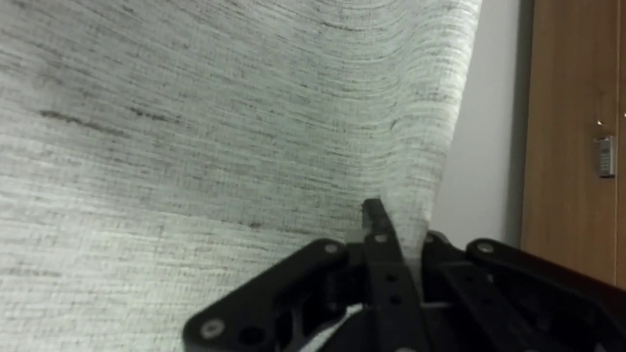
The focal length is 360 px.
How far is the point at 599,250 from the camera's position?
112.5 centimetres

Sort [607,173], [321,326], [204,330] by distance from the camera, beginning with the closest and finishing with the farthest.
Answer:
[204,330] → [321,326] → [607,173]

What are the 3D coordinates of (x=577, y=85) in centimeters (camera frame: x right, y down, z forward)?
(92.6, -32.6, 126.6)

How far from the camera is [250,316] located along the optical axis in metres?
0.09

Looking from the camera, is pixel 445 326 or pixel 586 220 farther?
pixel 586 220

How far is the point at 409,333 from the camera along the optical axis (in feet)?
0.25

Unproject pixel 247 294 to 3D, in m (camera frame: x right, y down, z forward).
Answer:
(-0.018, 0.032, 0.098)

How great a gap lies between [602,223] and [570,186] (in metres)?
0.16

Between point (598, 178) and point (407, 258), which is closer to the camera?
point (407, 258)

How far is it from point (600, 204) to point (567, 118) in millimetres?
330

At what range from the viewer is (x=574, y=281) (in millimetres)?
103

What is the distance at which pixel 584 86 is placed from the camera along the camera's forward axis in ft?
4.07

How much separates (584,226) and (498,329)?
1.40m

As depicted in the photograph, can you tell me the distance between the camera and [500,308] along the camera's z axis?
0.281ft

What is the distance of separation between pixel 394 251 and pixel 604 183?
1351 mm

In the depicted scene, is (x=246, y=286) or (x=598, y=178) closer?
(x=246, y=286)

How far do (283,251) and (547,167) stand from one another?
57.49 inches

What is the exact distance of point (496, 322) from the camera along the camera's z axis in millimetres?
79

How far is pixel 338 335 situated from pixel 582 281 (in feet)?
0.24

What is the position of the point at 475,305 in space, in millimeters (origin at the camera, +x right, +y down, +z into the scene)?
(39, 31, 87)

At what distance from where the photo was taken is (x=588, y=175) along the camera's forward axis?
3.898 ft

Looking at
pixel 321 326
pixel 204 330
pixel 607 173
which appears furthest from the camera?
pixel 607 173

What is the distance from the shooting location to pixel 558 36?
4.480 feet
